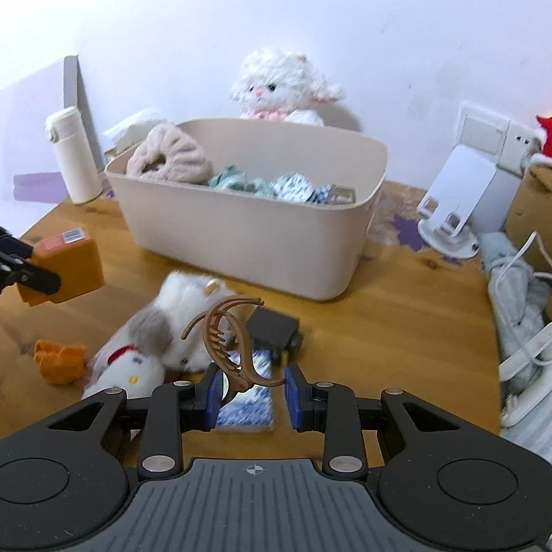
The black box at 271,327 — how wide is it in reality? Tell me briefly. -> Around 3 cm, I'd say.
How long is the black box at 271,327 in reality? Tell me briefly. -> 5 cm or so.
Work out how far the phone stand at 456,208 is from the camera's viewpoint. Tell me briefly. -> 32 cm or so.
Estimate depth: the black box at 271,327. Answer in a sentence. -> The black box at 271,327 sits about 25 cm away.
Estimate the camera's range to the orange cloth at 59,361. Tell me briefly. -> 24 cm.
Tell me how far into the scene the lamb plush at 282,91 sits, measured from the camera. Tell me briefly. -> Looks like 36 cm.
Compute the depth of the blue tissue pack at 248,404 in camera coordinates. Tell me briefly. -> Maybe 22 cm.
